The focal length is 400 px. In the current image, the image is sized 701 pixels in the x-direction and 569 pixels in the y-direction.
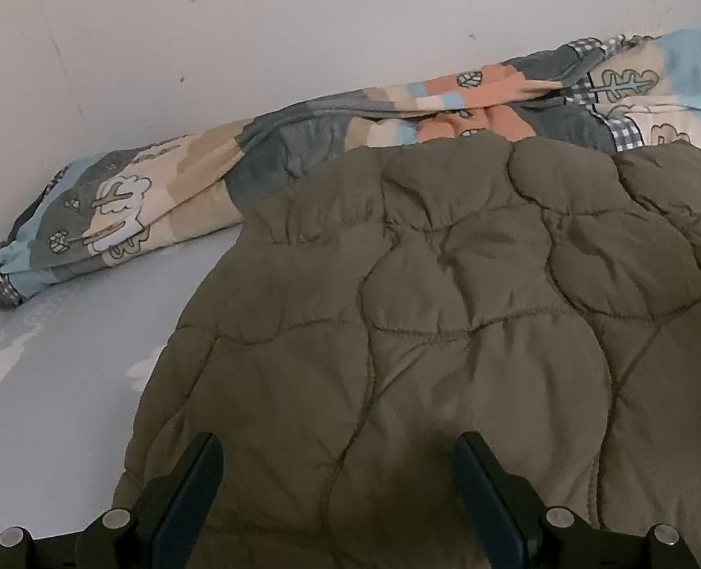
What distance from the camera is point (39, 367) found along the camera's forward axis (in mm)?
408

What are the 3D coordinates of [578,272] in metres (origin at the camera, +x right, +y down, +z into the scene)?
(0.108, -0.009, 0.167)

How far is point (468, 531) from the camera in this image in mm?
107

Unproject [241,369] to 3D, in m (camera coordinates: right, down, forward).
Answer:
(-0.053, 0.040, 0.183)

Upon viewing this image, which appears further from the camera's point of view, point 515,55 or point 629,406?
point 515,55

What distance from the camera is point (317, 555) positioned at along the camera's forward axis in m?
0.12

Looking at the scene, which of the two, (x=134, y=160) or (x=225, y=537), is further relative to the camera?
(x=134, y=160)

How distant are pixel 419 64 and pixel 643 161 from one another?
0.76 metres

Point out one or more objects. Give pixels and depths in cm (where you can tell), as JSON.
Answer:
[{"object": "olive quilted jacket", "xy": [470, 342], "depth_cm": 15.2}, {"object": "patchwork patterned quilt", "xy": [406, 116], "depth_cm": 53.2}, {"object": "pale blue bed sheet", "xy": [39, 418], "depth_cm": 32.1}, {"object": "white wall", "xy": [212, 0]}]

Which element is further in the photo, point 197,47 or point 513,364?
point 197,47

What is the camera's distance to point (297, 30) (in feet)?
2.67

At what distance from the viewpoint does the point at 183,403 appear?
0.591 ft

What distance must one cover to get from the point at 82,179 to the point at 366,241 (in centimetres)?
78.9

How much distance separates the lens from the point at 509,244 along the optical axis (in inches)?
7.70

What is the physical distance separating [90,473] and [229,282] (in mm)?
204

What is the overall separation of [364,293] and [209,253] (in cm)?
39.5

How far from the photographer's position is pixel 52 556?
5.2 centimetres

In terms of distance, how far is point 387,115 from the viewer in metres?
0.53
